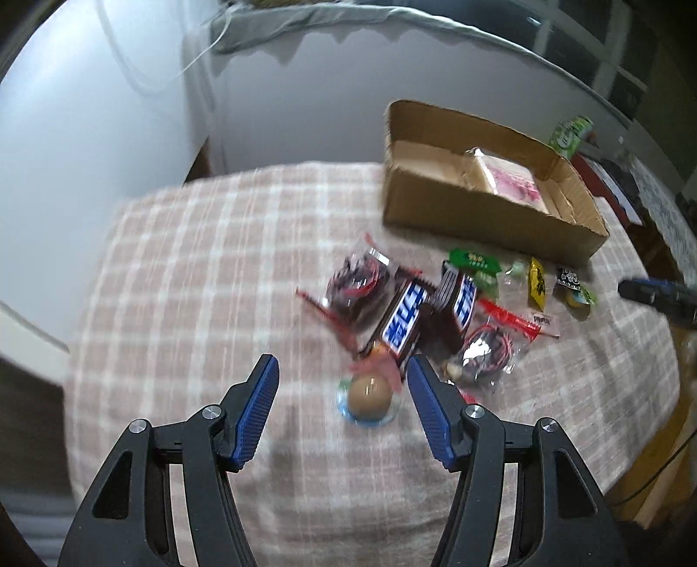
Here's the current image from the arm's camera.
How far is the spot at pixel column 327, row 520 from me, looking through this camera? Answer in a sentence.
The depth at the spot at pixel column 327, row 520 is 4.7 inches.
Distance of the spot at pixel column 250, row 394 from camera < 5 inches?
Yes.
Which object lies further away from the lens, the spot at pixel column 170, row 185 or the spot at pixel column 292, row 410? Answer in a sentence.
Of the two, the spot at pixel column 170, row 185 and the spot at pixel column 292, row 410, the farther is the spot at pixel column 170, row 185.
